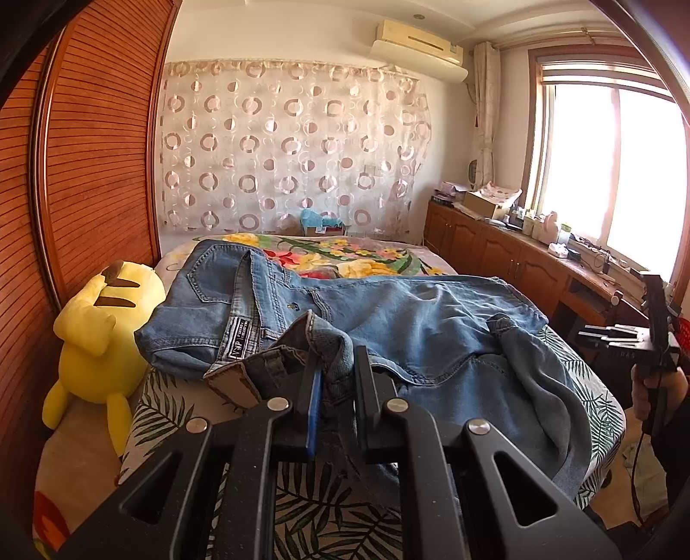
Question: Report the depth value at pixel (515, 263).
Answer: 1.338 m

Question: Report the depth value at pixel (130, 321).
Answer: 0.419 m

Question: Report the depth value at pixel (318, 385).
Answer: 0.086 m

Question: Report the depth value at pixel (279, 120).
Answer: 1.621 m

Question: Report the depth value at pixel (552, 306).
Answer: 1.070 m

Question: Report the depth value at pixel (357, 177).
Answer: 1.960 m

